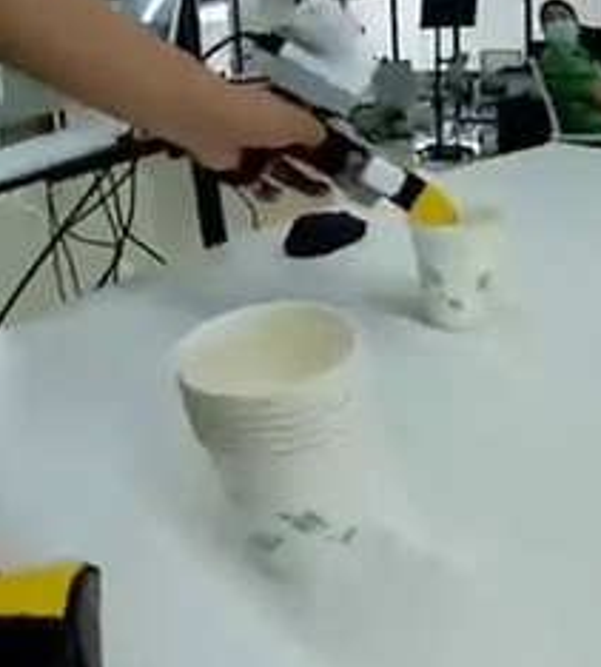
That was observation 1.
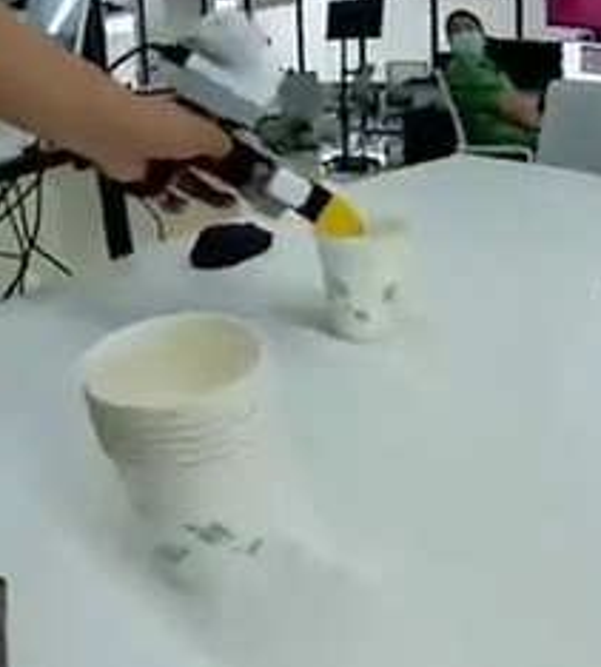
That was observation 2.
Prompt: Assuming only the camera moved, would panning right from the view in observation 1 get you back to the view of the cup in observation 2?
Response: yes

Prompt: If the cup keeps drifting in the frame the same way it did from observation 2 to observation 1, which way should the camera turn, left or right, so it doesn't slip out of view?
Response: right

